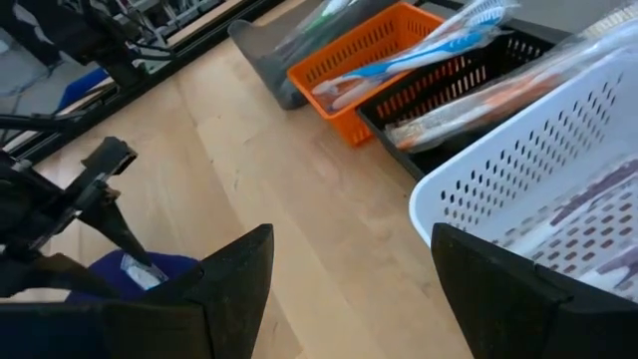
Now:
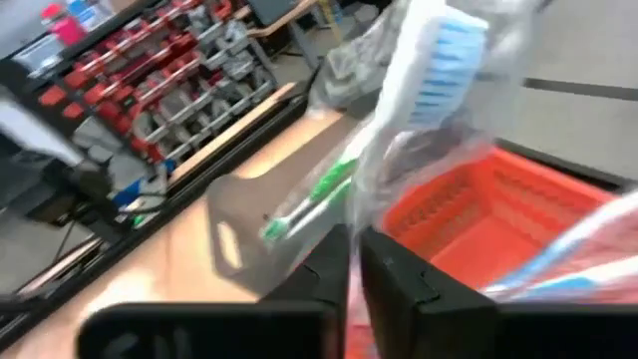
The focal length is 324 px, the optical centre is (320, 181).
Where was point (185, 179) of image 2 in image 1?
[187, 40]
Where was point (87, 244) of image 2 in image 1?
[102, 88]
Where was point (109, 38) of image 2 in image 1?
out of view
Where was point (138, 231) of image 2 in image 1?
[151, 76]
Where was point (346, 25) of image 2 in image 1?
out of view
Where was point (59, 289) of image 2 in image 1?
[85, 116]
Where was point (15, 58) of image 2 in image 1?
out of view
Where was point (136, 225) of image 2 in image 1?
[148, 71]
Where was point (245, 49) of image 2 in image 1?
out of view
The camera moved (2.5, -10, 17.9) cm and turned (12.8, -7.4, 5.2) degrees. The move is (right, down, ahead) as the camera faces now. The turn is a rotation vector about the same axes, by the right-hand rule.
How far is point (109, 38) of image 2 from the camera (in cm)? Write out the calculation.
Match in image 1: out of view, so can't triangulate
Estimated depth ≈ 172.4 cm
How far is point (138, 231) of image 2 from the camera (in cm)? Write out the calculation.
Match in image 1: (151, 76)
Lens distortion: small
With the camera's turn undone = (151, 76) rotated by (-12.8, 7.4, -5.2) degrees = (202, 168)
Disparity in x = 202 − 138 = 64 px
Pixels from centre = 202 − 320 = -118 px
Depth = (focal length × move right − pixels from centre × move ahead) ÷ disparity = (324 × 2.5 − (-118) × 17.9) ÷ 64 = (810 − (-2112.2)) ÷ 64 = 2922.2 ÷ 64 = 45.7 cm
